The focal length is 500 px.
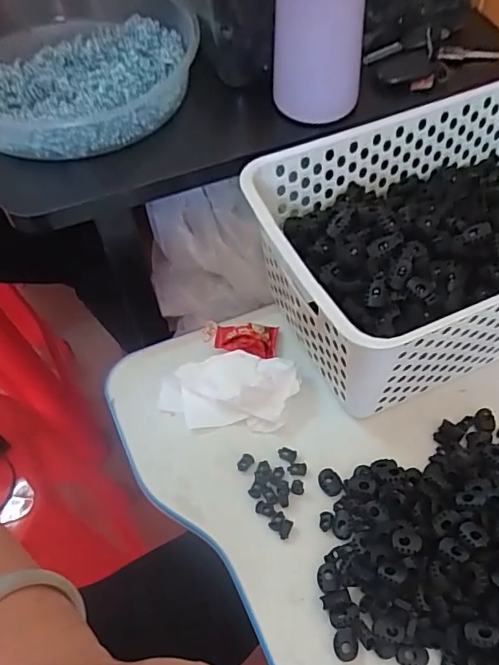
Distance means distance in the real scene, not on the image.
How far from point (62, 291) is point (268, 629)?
1234 mm

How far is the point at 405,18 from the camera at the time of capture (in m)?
0.595

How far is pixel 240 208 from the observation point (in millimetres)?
540

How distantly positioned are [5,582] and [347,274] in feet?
1.035

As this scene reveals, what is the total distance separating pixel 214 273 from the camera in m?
0.548

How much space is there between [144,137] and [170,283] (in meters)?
0.119

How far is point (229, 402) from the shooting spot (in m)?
0.433

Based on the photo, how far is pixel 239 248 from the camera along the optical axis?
0.541 meters

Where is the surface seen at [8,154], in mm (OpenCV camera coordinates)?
(-200, -126, 524)

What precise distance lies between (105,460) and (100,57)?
0.686 meters

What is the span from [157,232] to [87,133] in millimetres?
104

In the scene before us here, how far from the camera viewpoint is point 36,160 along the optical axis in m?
0.519

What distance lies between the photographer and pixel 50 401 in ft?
3.240

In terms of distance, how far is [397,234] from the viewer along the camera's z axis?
43.4cm

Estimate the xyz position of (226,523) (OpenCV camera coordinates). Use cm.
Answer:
(-1.8, 15.3, 36.9)

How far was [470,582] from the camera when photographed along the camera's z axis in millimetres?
279

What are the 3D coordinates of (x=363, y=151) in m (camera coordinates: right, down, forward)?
(0.102, -0.133, 0.502)

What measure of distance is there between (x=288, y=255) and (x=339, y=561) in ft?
0.735
